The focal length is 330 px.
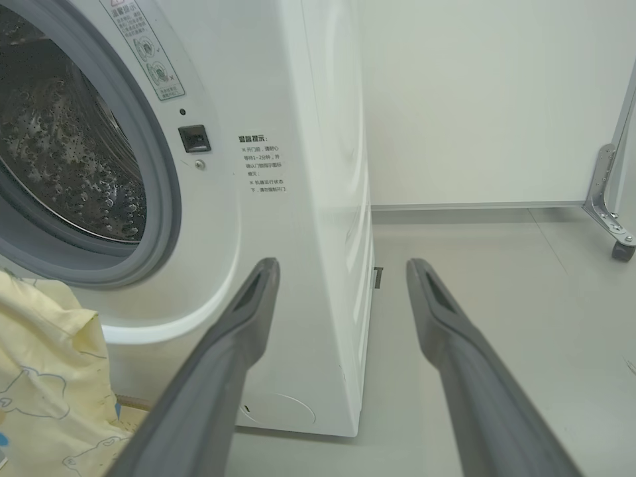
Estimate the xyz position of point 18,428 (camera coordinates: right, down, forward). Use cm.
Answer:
(-29.6, 18.7, 30.3)

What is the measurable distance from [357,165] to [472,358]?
497mm

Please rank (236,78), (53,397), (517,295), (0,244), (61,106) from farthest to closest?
(517,295), (61,106), (0,244), (53,397), (236,78)

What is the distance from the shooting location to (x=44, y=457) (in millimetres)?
318

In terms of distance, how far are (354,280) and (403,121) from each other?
547mm

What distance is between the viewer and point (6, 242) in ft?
1.322

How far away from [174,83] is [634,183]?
146.5 cm

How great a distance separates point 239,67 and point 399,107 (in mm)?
694

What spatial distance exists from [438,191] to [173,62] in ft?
2.671

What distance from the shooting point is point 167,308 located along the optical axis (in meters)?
0.403

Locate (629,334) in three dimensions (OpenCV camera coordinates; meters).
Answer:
(0.605, 0.186, 0.577)

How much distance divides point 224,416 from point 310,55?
26.4 cm

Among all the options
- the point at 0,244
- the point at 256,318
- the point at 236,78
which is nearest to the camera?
the point at 256,318

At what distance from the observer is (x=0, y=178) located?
0.439m

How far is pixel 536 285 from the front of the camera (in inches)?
28.74

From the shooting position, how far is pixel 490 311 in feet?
2.246

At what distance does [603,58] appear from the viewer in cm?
69.1

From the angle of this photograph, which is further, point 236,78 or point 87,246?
point 87,246

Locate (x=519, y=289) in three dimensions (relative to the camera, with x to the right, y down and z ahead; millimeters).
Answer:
(472, 117, 731)

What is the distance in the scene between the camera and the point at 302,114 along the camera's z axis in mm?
245

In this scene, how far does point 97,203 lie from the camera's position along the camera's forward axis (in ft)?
2.059

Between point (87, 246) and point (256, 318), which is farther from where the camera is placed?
point (87, 246)

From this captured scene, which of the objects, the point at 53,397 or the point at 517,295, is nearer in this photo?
the point at 53,397
